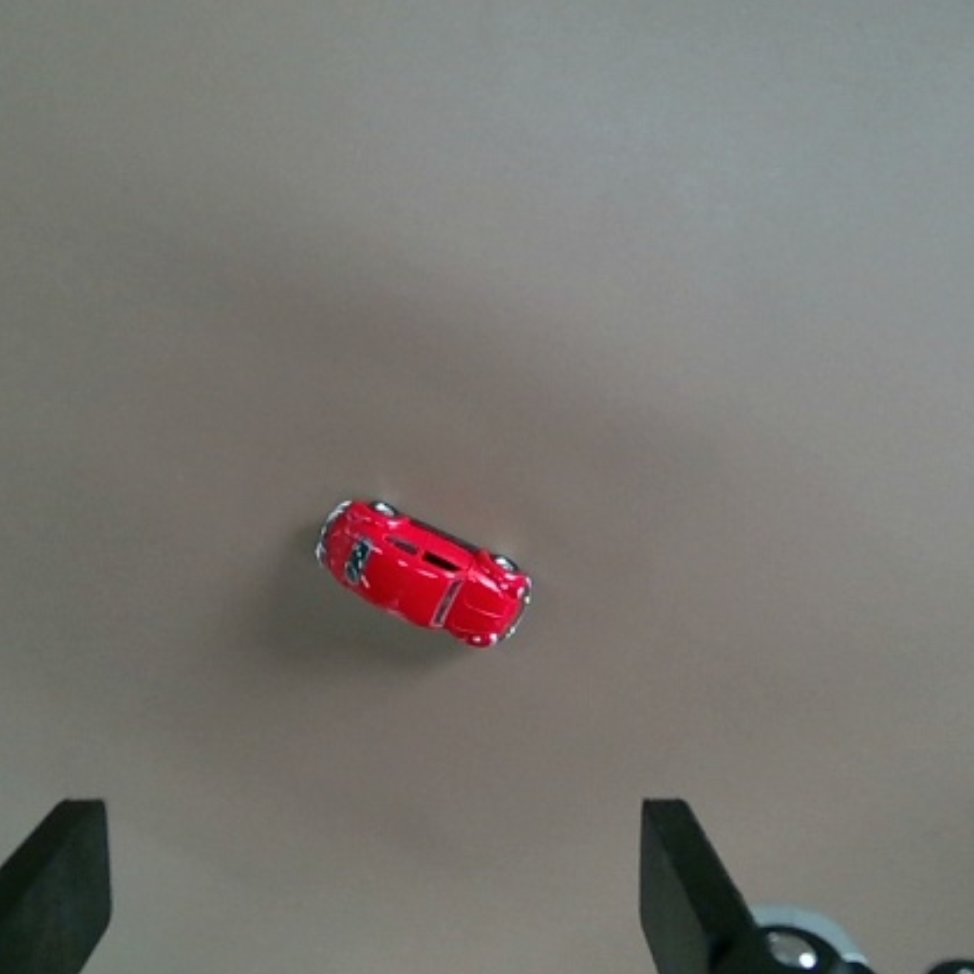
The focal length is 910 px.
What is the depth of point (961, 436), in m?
0.44
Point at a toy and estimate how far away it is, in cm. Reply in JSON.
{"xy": [425, 572], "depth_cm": 44.5}
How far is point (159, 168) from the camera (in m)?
0.44
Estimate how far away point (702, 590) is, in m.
0.47
